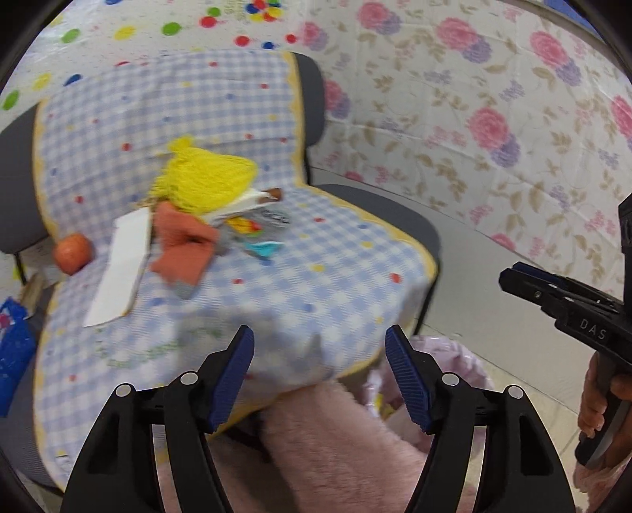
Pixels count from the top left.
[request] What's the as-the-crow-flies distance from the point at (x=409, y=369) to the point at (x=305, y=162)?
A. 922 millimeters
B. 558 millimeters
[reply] B.
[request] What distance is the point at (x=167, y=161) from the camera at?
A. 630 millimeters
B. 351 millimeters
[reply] B.
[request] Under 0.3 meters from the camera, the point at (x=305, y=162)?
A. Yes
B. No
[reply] B.
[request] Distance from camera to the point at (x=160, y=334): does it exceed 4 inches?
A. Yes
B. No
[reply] A.
